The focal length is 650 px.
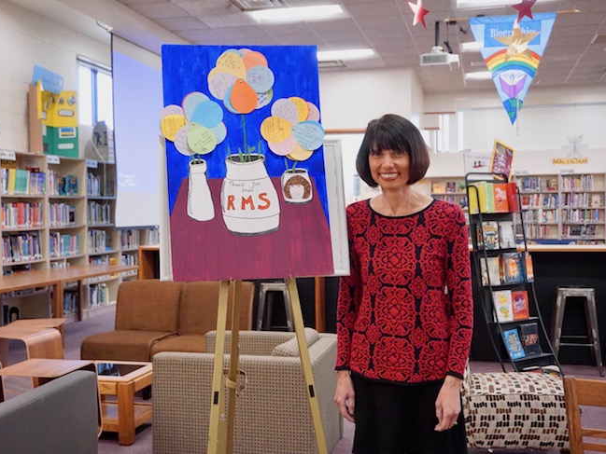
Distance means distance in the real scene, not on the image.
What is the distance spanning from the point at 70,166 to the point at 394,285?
7379mm

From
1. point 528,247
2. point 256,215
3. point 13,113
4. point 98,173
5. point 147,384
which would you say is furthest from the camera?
point 98,173

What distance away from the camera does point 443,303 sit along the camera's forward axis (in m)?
1.77

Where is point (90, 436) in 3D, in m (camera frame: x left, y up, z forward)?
(0.97, -0.95, 2.93)

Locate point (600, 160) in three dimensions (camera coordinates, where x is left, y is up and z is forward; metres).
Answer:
(-5.41, 1.20, 11.81)

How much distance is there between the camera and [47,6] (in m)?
7.67

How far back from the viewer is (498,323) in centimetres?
460

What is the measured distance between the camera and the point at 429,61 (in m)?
7.33

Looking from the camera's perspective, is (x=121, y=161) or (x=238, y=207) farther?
(x=121, y=161)

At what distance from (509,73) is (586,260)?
1.84 metres

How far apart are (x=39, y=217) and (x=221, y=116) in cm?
613

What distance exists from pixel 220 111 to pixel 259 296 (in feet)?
12.9

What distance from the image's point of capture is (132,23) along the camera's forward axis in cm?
748

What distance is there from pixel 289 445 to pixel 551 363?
2.48m

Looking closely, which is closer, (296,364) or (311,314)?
(296,364)

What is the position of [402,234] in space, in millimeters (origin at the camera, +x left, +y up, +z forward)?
(-270, -20, 1754)

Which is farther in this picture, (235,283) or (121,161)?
(121,161)

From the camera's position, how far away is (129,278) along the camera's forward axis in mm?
9741

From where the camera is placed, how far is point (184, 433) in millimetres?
3250

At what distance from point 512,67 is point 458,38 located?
3095mm

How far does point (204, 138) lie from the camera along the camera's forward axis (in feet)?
7.12

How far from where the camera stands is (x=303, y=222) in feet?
7.16

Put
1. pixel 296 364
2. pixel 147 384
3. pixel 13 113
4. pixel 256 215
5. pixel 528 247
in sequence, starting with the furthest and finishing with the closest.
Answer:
pixel 13 113, pixel 528 247, pixel 147 384, pixel 296 364, pixel 256 215
